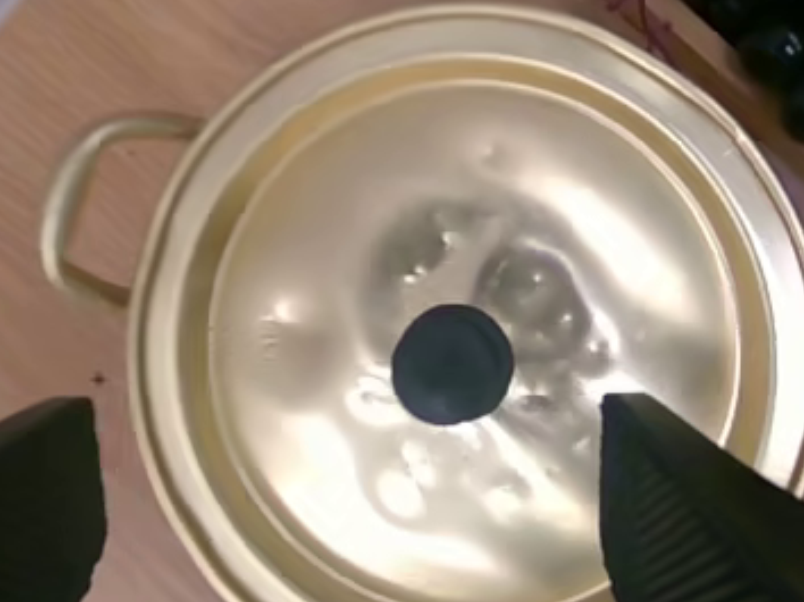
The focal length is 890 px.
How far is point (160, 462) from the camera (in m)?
0.23
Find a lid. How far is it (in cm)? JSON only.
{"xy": [496, 162], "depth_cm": 21.7}
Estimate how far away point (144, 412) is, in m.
0.23
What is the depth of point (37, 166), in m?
0.31
